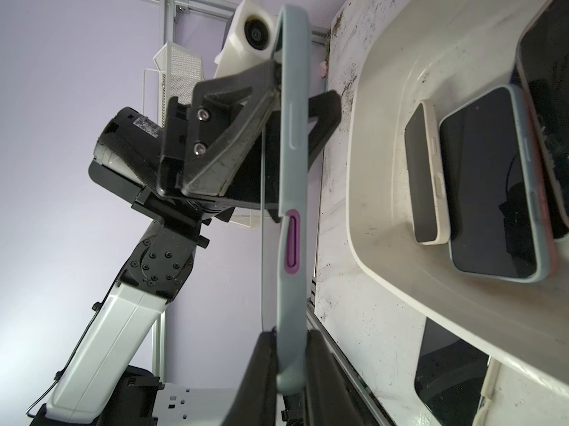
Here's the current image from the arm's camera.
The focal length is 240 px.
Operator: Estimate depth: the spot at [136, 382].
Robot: Somewhere near 341 millimeters.
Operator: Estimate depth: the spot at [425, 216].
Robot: Somewhere near 274 millimeters.
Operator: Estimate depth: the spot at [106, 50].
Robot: Somewhere near 536 millimeters.
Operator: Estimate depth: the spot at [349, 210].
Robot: Somewhere near 335 millimeters.
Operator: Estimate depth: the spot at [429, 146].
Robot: Somewhere near 248 millimeters.
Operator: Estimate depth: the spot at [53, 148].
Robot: Somewhere near 535 millimeters.
